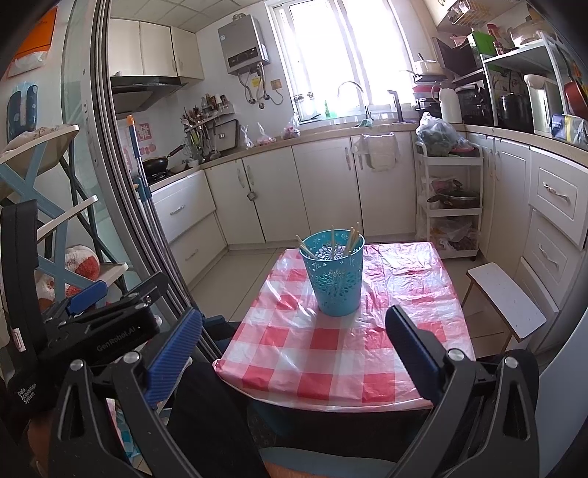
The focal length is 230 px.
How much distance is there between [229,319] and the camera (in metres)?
1.17

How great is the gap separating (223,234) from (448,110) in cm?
189.5

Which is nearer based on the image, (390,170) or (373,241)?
(390,170)

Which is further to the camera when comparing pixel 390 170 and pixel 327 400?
pixel 390 170

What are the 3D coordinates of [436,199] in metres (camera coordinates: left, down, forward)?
(-0.710, -0.232, 0.950)

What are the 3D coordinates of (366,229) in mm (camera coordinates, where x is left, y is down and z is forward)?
(-486, -111, 1445)

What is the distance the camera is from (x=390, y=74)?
1.32 meters

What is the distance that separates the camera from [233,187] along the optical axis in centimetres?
156.9

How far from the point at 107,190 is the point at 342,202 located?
1273mm

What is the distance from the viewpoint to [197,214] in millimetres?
1501

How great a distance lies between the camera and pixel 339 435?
0.53 meters

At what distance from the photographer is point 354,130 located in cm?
115.3

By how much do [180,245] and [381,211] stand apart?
4.334 ft

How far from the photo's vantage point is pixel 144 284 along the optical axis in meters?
0.14

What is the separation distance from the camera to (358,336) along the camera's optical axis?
0.41 meters

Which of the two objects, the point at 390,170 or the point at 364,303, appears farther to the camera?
the point at 390,170

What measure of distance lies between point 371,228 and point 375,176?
35.7 centimetres
